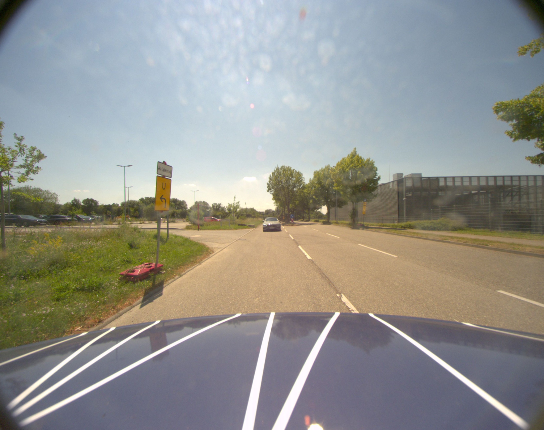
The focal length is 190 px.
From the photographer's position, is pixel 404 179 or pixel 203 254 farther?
pixel 404 179

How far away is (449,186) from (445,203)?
9.20 ft

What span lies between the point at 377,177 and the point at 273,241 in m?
13.9

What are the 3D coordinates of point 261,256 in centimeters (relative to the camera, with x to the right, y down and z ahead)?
(-46, 164, 790)

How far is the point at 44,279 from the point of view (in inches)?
173

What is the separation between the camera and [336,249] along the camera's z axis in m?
9.11

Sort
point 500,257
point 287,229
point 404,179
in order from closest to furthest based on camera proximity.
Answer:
point 500,257 → point 287,229 → point 404,179

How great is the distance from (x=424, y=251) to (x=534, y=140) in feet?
15.1

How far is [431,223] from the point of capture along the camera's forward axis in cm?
1623

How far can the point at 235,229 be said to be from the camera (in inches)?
896

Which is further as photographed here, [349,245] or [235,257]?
[349,245]

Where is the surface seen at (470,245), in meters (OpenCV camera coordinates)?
(8.29, 1.19, 8.02)

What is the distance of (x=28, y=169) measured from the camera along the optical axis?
482 cm

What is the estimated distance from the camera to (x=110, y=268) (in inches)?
212

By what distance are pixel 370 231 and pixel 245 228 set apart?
14130mm

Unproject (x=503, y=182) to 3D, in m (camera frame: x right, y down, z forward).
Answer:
(35.60, -5.35, 29.53)

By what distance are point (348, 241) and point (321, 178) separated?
69.2 feet

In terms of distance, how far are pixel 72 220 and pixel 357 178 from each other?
34.6m

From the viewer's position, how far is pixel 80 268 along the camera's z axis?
5275 mm

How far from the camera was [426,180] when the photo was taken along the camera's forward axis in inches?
1168

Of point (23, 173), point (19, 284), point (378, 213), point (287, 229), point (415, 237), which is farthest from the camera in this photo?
point (378, 213)

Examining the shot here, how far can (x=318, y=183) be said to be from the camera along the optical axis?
31207 mm

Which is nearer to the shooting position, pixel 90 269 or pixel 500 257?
pixel 90 269
